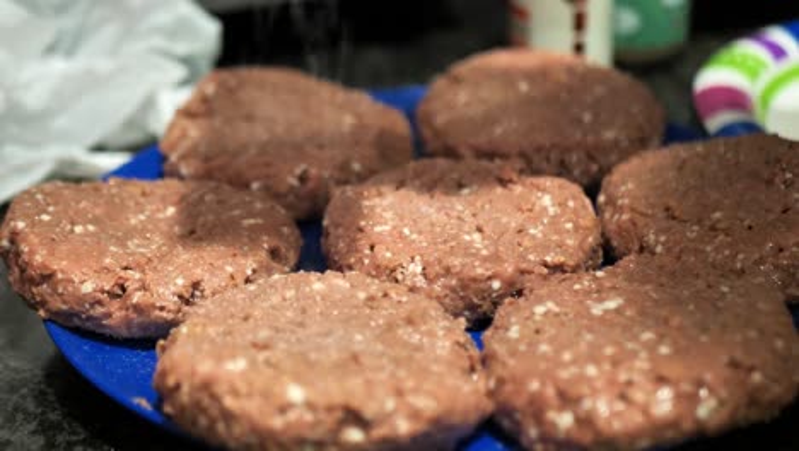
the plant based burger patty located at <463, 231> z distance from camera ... 53.4 cm
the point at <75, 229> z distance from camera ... 53.7 cm
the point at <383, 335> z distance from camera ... 47.7 cm
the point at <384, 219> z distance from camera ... 54.1 cm
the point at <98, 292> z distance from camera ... 51.0 cm
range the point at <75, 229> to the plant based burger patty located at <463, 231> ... 13.2 cm
